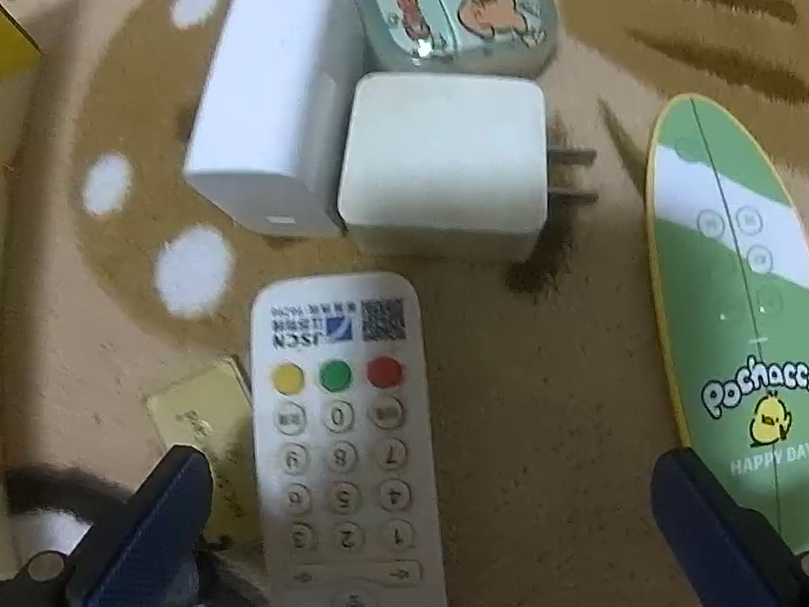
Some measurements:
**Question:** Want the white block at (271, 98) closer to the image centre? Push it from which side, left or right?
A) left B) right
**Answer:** A

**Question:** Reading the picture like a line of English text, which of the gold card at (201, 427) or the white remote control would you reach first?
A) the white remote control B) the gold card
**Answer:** B

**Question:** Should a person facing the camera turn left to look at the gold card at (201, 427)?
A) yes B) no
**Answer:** B

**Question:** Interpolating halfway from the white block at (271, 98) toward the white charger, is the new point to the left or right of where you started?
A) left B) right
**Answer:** B

